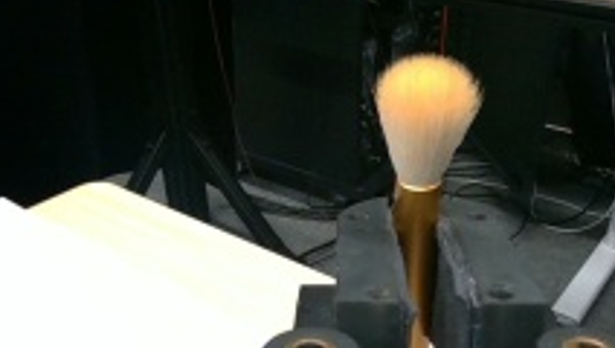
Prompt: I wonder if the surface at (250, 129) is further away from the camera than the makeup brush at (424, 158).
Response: yes

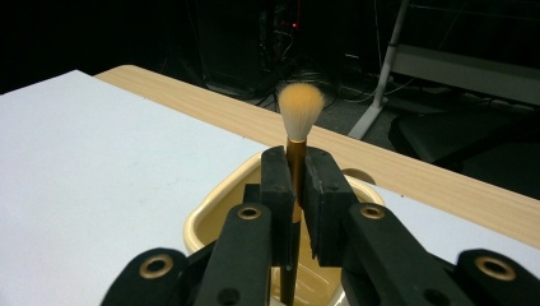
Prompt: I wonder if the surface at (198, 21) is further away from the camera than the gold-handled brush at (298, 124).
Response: yes

